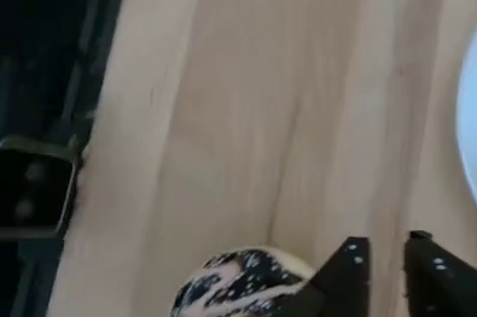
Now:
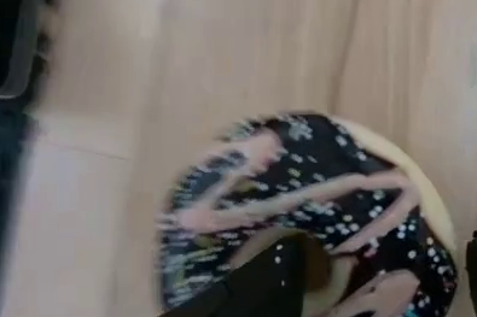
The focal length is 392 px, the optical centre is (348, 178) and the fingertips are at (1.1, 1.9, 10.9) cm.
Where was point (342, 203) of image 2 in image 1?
[275, 300]
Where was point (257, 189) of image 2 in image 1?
[227, 295]
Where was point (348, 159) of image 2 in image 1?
[277, 277]
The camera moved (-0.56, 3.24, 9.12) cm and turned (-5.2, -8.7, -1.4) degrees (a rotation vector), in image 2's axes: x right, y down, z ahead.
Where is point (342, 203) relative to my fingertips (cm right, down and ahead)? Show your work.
In image 1: (275, 300)
Lens distortion: small
With the camera's turn undone = (275, 300) rotated by (5.2, 8.7, 1.4) degrees = (334, 259)
Disparity in y = 259 - 203 = 56 px
Pixels from centre = 259 - 178 = 81 px
Depth = (focal length × move down - pixels from centre × move ahead) / disparity = (392 × 3.24 - 81 × 9.12) / 56 = (1270.08 - 738.72) / 56 = 531.36 / 56 = 9.5 cm
Right of the camera = (x - centre x) × depth / focal length = (342 - 348) × 9.5 / 392 = -0.1 cm
Down from the camera = (y - centre y) × depth / focal length = (203 - 178) × 9.5 / 392 = 0.6 cm
Offset = (right, down, depth) - fingertips = (-0.1, 0.6, 9.5) - (1.1, 1.9, 10.9) = (-1.2, -1.3, -1.4) cm
Would closing now pinch that exact spot? maybe
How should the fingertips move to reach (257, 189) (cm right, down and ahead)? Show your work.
In image 1: (227, 295)
Lens distortion: small
With the camera's turn undone = (227, 295) rotated by (5.2, 8.7, 1.4) degrees = (289, 252)
Disparity in y = 252 - 189 = 63 px
Pixels from centre = 252 - 178 = 74 px
Depth = (focal length × move down - pixels from centre × move ahead) / disparity = (392 × 3.24 - 74 × 9.12) / 63 = (1270.08 - 674.88) / 63 = 595.2 / 63 = 9.4 cm
Right of the camera = (x - centre x) × depth / focal length = (257 - 348) × 9.4 / 392 = -2.2 cm
Down from the camera = (y - centre y) × depth / focal length = (189 - 178) × 9.4 / 392 = 0.3 cm
Offset = (right, down, depth) - fingertips = (-2.2, 0.3, 9.4) - (1.1, 1.9, 10.9) = (-3.3, -1.6, -1.5) cm
Would closing now pinch that exact spot? no
